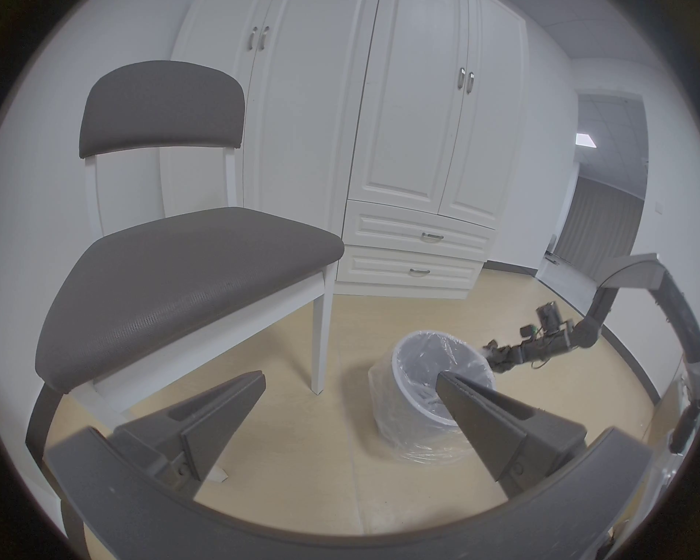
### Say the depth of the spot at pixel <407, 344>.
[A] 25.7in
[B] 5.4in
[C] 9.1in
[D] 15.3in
D

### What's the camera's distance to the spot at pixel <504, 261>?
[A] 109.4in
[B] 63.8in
B

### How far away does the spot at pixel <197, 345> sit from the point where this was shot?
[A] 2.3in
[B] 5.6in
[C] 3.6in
B

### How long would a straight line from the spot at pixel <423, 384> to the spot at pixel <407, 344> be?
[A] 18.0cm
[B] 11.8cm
B

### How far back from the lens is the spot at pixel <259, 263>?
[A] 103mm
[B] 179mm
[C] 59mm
B

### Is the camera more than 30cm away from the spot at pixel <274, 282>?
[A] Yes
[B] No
B

